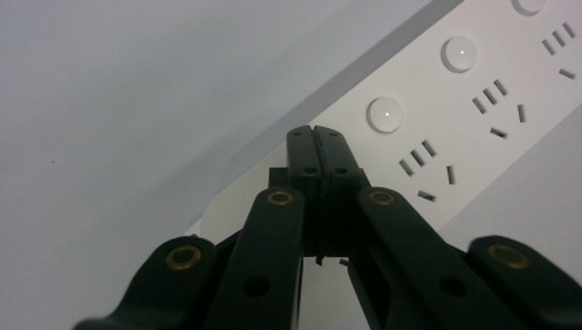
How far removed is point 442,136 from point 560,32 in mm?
74

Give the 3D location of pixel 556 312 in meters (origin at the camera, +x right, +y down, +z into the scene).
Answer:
(0.043, 0.024, 0.048)

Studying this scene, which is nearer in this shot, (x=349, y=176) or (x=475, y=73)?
(x=349, y=176)

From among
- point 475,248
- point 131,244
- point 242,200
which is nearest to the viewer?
point 475,248

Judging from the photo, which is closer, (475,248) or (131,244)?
(475,248)

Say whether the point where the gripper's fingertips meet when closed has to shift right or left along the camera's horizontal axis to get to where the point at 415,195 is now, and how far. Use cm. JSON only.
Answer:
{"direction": "right", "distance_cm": 4.7}

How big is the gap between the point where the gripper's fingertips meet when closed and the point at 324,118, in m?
0.022

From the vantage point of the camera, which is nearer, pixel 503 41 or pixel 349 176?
pixel 349 176

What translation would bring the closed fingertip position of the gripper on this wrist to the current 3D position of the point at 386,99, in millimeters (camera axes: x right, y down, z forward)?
(34, -22, 14)

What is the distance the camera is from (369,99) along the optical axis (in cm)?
12.3

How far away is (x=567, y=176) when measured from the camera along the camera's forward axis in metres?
0.163

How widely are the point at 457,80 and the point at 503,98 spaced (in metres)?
0.022

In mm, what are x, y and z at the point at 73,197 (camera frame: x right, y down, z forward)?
(-102, 15, 138)

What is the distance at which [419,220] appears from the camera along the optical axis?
68 millimetres

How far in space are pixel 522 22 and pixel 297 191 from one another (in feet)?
0.439

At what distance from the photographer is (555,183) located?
0.533 feet

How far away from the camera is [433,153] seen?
0.410 ft

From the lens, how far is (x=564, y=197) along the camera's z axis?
6.40 inches

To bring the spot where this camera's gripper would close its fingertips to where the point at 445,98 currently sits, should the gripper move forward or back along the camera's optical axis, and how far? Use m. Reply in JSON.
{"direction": "forward", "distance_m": 0.019}

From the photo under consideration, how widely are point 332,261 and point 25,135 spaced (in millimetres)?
152

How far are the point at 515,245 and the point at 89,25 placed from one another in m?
0.188

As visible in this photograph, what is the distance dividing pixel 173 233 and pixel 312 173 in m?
0.091

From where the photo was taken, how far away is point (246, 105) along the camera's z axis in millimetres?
148

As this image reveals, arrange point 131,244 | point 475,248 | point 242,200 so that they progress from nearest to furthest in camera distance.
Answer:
1. point 475,248
2. point 242,200
3. point 131,244

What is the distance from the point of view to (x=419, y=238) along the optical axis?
0.204ft

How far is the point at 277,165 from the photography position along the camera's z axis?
0.377ft

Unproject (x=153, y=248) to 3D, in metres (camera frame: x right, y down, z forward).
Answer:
(-0.065, 0.039, 0.140)
